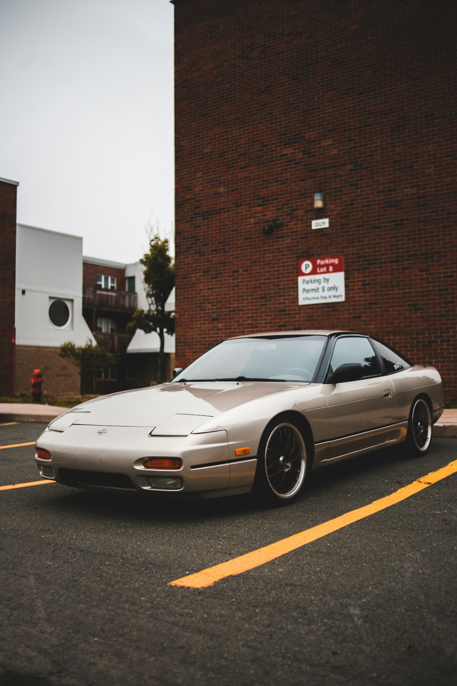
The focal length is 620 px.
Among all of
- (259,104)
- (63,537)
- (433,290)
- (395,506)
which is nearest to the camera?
(63,537)

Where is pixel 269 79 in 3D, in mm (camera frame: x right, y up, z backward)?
(837, 5399, -12617)

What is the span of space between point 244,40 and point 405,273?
617 cm

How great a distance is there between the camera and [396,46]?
11180 mm

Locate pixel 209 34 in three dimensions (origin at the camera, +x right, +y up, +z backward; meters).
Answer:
(-0.42, 6.75, -13.50)

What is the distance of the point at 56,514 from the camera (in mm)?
4066

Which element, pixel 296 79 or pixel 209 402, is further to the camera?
pixel 296 79

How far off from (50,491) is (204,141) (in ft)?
33.9

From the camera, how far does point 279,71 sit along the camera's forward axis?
12508 mm

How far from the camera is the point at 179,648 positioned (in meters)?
2.19

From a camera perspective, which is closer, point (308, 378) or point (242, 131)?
point (308, 378)

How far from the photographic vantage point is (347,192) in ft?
38.1

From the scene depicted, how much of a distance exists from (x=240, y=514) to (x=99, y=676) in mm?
2067

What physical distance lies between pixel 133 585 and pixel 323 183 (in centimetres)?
1024

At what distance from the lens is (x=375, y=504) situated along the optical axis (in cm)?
425

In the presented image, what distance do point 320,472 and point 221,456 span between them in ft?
6.46

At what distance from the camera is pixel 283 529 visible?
12.0 ft

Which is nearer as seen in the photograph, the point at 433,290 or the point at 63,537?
the point at 63,537

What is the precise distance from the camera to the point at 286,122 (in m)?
12.3

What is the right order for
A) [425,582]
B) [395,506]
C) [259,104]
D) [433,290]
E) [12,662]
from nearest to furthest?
[12,662] → [425,582] → [395,506] → [433,290] → [259,104]

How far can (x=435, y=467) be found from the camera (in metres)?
5.55

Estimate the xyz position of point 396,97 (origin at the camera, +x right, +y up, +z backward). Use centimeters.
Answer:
(304, 445, -1116)

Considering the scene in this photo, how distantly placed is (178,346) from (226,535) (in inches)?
401
